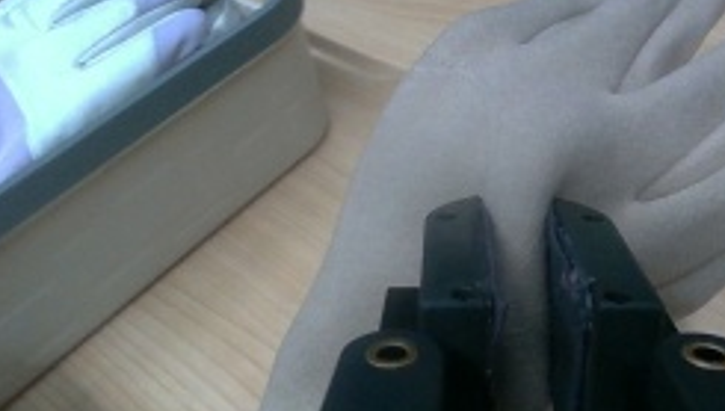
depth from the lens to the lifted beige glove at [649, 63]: 0.140 metres
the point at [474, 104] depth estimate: 0.112 metres
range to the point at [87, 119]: 0.296 metres
